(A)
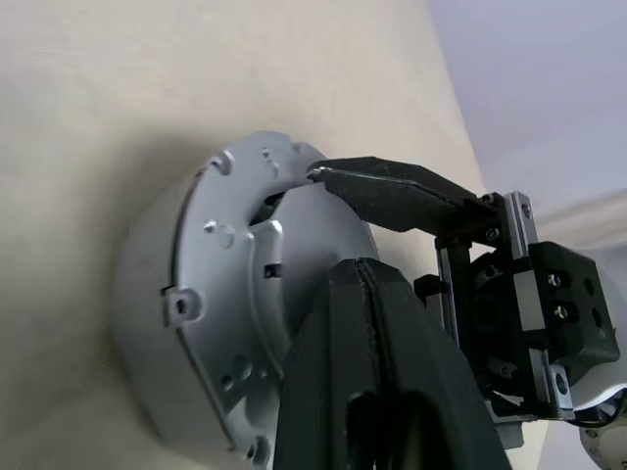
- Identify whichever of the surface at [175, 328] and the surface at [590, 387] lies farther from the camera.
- The surface at [590, 387].
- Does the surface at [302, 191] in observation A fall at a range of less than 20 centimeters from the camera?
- Yes.
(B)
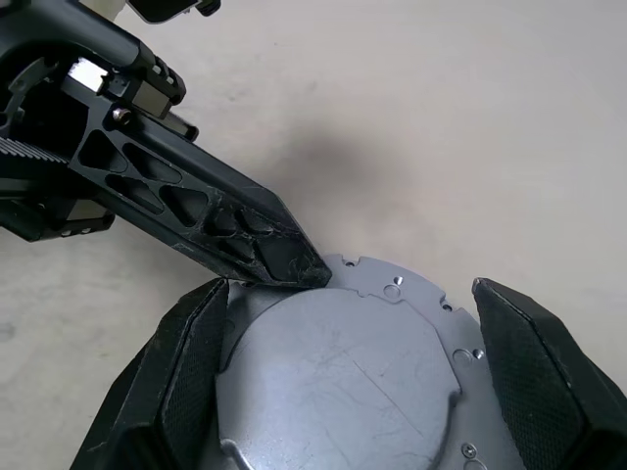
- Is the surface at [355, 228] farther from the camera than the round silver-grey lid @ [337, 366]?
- Yes.
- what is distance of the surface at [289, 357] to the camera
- 9.0 centimeters.
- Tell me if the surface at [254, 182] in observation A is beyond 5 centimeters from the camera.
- Yes.
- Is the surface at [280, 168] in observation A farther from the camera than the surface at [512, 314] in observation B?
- Yes.
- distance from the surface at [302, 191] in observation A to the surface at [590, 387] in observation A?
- 12.2 centimeters.
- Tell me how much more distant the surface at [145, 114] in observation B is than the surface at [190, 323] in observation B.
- 2.2 centimeters.
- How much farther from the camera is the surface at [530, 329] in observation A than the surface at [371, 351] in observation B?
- 3.4 centimeters.
